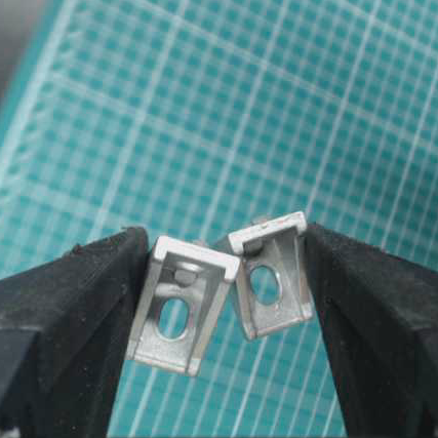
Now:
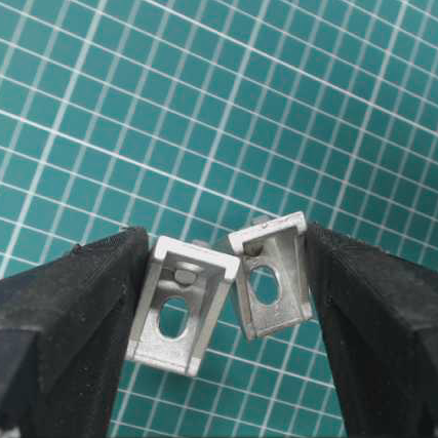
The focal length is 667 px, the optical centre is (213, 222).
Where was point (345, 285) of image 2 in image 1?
on the gripper
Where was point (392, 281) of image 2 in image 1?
on the gripper
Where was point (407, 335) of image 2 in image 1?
on the gripper
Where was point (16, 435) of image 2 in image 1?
on the gripper
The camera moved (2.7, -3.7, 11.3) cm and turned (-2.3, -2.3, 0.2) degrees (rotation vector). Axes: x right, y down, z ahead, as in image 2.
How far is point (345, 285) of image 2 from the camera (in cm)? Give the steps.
Same point in image 1: it moves with the camera, so can't triangulate
Estimated depth ≈ 11.8 cm
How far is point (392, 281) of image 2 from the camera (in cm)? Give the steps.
Same point in image 1: it moves with the camera, so can't triangulate
Estimated depth ≈ 10.6 cm
